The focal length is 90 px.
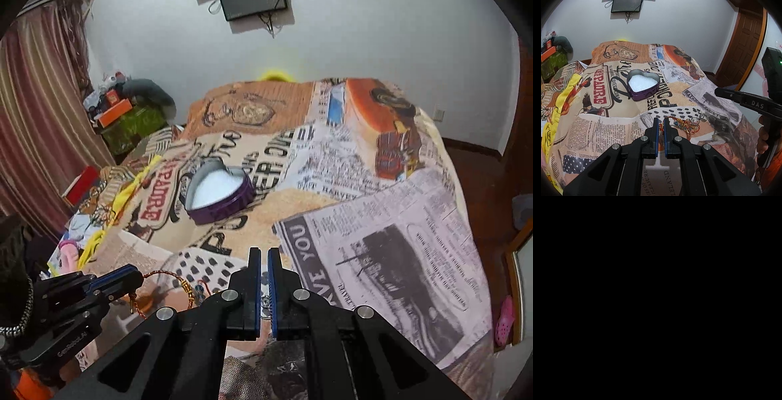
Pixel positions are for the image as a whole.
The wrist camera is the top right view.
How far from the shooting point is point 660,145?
13.7 cm

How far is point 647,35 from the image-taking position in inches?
44.96

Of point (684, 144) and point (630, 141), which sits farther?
point (630, 141)

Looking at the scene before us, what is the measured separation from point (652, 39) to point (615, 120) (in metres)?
1.39

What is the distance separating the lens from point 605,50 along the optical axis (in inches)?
17.19

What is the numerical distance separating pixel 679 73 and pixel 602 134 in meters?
0.38

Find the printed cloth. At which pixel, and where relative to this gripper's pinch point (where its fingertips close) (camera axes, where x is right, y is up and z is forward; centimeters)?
(601, 128), offset (-12.6, -3.0, 2.5)

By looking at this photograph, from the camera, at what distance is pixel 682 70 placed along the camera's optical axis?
1.490 ft

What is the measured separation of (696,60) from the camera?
1700mm

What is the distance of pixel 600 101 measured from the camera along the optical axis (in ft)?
0.70

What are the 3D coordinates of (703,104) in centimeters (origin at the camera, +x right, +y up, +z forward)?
(12.2, -2.2, 25.5)

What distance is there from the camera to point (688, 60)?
25.88 inches

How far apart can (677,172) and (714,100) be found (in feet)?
0.99

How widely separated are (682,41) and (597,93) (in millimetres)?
1554

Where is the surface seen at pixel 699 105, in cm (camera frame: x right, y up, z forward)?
(10.4, -2.4, 24.0)

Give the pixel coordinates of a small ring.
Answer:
[702,117]

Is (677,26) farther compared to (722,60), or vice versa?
(722,60)

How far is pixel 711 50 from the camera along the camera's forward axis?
1584 mm

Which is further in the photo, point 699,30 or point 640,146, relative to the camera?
point 699,30
